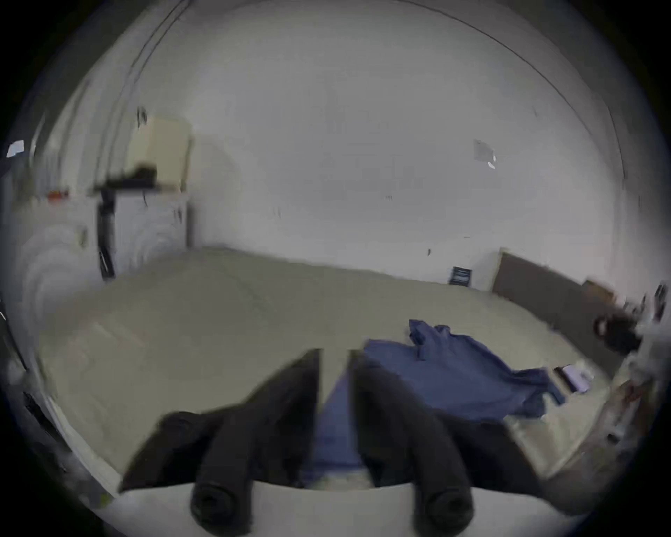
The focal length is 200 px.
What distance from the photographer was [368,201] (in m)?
1.10

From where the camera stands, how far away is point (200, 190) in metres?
1.05

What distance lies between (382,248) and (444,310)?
22.06 inches

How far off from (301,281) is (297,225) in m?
0.46

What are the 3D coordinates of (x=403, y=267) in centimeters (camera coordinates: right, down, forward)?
(42.6, -0.9, 120.6)

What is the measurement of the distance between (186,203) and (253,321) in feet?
3.89

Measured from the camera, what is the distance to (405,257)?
1188 millimetres

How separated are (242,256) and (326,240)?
19.18 inches

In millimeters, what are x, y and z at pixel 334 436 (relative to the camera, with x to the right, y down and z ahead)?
(-3, 239, 218)

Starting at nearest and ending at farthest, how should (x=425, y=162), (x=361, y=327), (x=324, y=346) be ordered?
(x=324, y=346) < (x=361, y=327) < (x=425, y=162)

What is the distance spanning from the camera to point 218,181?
3.429 ft

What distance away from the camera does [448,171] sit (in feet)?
3.40

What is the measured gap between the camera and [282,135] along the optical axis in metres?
0.98

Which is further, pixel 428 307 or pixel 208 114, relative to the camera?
pixel 208 114

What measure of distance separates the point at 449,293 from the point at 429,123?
1.06 metres

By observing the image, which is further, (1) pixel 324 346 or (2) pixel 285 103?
(2) pixel 285 103

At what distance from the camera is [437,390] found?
12.65 inches

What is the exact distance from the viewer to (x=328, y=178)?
1057mm

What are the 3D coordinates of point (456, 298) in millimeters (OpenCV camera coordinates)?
(631, 151, 906)

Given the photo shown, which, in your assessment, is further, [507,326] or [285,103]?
[285,103]

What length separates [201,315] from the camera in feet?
1.38

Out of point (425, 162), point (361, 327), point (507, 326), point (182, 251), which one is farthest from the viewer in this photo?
point (425, 162)

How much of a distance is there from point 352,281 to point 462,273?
87.8 cm
